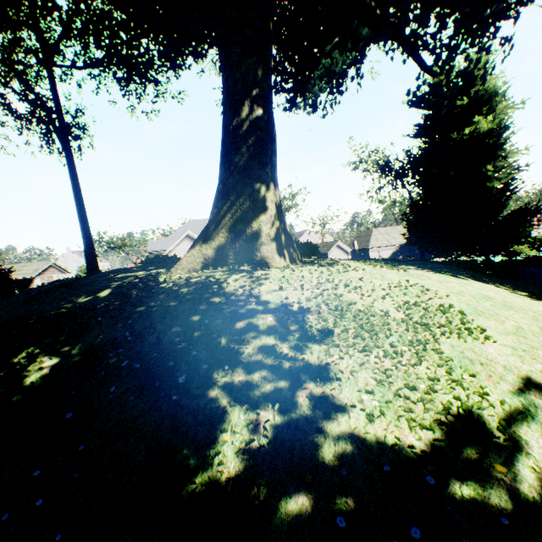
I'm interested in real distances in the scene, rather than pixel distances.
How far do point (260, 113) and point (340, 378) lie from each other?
8037 millimetres

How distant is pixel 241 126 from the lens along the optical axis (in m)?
8.38

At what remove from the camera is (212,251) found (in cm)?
873

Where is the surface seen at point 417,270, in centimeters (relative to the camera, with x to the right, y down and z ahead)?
(514, -1, 954)

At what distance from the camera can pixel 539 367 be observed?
399 cm

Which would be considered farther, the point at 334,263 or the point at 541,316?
the point at 334,263

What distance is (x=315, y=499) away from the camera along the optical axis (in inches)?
107

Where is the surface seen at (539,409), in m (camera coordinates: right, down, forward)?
(3.28, 1.69, 3.30)

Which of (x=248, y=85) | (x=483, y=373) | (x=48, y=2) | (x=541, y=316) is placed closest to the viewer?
(x=483, y=373)

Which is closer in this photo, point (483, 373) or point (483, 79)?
point (483, 373)

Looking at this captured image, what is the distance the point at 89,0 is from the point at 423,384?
66.3ft

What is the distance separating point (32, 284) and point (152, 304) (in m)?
45.8

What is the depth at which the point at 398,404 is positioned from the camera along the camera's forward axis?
11.9 ft

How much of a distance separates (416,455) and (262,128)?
28.9ft

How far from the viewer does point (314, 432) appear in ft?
11.1

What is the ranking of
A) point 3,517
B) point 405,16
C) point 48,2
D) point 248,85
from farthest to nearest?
point 48,2, point 405,16, point 248,85, point 3,517

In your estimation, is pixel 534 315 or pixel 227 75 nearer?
pixel 534 315

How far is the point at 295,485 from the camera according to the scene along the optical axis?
2885 mm

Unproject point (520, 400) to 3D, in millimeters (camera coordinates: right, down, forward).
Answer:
(3167, 1640, 3441)

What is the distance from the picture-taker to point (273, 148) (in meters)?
9.09

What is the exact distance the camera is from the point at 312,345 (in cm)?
489

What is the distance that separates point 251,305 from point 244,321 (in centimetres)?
65

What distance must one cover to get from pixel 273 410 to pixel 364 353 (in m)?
1.84
